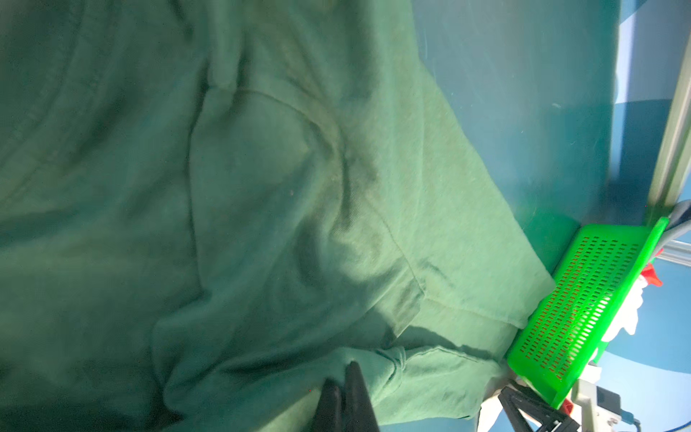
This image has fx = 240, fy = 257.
Would you say the spot at [620, 46] or the spot at [207, 104] is farther from the camera?
Answer:
The spot at [620, 46].
distance from camera to the spot at [265, 173]? Round it. Write numbers in words.
Answer:
Five inches.
I want to know how far the spot at [207, 258] is from the camera. Round it. Write numbers in words.
Answer:
Five inches.
The spot at [257, 61] — depth? Round it. Write numbers in words.
Answer:
Four inches.
What's the distance to the spot at [264, 187] from the camera position? Round it. Write numbers in words.
Answer:
Five inches.
Tell me if the spot at [395, 45] is beyond 1.8 inches from the camera.
Answer:
Yes.
what is distance between the spot at [265, 173] and the spot at [395, 45]
Round it. Write numbers in words.
Answer:
Three inches.
